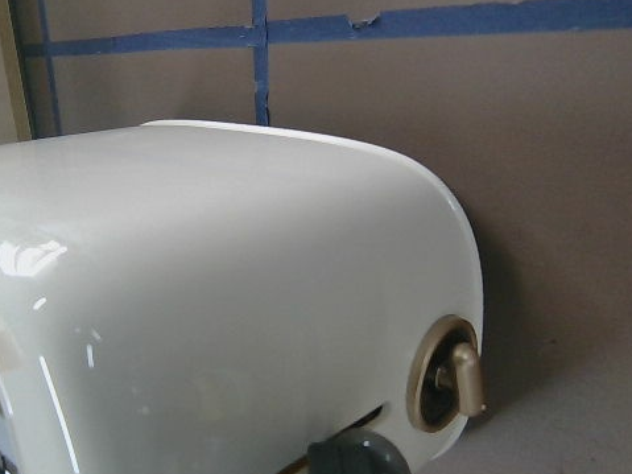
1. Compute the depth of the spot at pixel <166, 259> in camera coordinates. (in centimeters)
14.9 centimeters.
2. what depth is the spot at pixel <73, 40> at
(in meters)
0.420 meters.
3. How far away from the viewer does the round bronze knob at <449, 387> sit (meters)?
0.207 meters.
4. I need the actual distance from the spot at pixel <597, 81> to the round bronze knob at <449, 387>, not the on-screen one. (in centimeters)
10.8 centimeters.
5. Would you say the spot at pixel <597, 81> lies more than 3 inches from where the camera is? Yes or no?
Yes.
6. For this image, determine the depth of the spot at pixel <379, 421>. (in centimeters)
18.9 centimeters.
